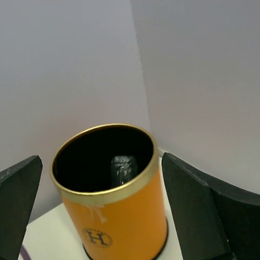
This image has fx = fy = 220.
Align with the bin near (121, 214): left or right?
Right.

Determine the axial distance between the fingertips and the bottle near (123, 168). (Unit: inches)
Around 7.1 in.

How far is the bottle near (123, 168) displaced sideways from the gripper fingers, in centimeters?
4.0 cm to the right.

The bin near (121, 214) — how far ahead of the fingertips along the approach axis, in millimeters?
Around 48 mm.

